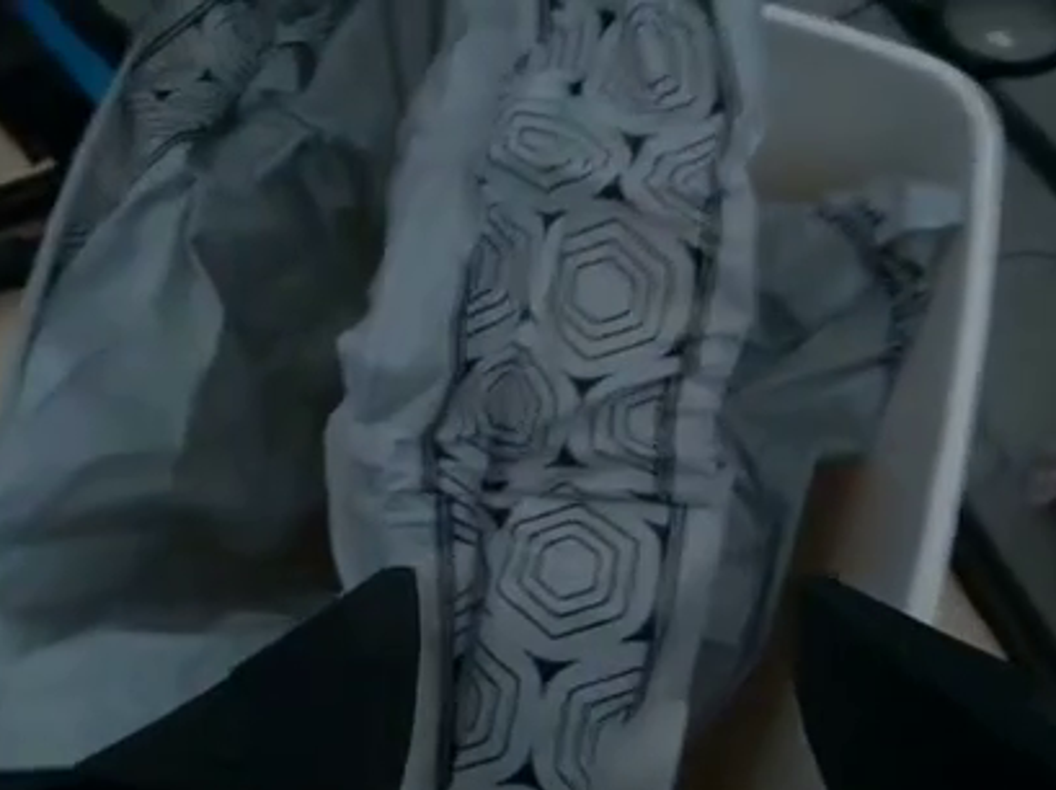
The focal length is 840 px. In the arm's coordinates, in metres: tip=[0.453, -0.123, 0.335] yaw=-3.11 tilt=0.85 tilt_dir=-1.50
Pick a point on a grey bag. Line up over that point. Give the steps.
Grey bag: pixel (574, 491)
Going straight down, the gripper lands at: (595, 626)
Gap right in the picture ≈ -0.002 m
Gap up in the picture ≈ 0.018 m
Picture right, in the arm's axes = (cos(yaw), sin(yaw)) = (cos(-3.11), sin(-3.11)) = (-1.000, -0.032)
Picture up, in the arm's axes = (-sin(yaw), cos(yaw)) = (0.032, -1.000)
Move = gap right * picture right + gap up * picture up = -0.002 * (-1.000, -0.032) + 0.018 * (0.032, -1.000) = (0.003, -0.018) m
Goal = tip + move = (0.453, -0.123) + (0.003, -0.018) = (0.456, -0.141) m
Length of the move = sqrt(0.003^2 + (-0.018)^2) = 0.018 m
Lined up before moving (within 0.02 m)? 0.018 < 0.02, so yes
